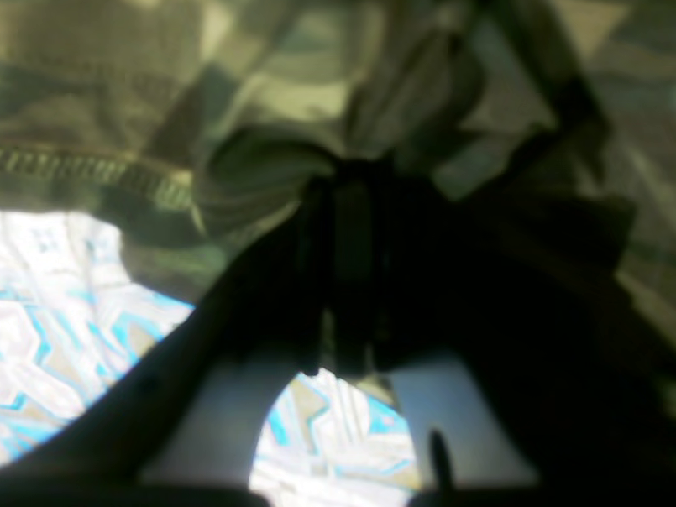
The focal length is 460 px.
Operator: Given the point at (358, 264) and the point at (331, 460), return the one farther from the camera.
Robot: the point at (331, 460)
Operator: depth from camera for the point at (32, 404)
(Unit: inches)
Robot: 8.2 inches
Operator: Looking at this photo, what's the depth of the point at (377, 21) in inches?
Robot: 3.3 inches
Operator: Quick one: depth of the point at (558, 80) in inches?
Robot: 3.1 inches
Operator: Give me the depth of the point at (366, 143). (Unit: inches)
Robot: 3.7 inches
